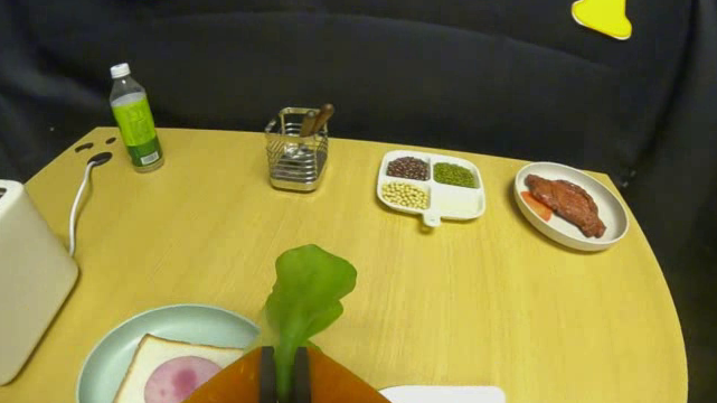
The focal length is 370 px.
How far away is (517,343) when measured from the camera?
33.4 centimetres

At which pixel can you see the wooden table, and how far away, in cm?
(548, 329), 34.8 cm

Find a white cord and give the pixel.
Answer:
(81, 199)

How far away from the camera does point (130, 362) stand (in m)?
0.264

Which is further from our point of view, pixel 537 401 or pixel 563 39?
pixel 563 39

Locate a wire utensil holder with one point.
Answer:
[298,149]

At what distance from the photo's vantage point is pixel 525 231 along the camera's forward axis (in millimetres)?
485

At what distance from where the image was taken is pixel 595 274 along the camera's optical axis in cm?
41.8

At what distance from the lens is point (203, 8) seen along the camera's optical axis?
556 mm

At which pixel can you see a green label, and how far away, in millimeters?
(135,119), 503 millimeters

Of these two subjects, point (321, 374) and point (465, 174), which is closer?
point (321, 374)

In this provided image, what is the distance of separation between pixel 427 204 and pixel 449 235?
5.9 centimetres

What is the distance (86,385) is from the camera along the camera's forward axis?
0.719 feet

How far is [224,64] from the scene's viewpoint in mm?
638

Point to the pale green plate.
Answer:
(122, 345)

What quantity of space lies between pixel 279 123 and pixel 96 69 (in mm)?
530

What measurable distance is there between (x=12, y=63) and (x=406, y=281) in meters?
1.093

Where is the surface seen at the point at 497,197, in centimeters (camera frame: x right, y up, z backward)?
(21.9, 0.8, -54.9)

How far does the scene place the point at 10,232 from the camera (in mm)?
234

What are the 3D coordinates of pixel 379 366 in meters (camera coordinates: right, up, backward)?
(0.026, -0.174, -0.309)

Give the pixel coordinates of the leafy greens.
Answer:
(307, 294)

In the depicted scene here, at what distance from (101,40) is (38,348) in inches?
28.82

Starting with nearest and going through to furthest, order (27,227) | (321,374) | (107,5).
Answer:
(321,374), (27,227), (107,5)
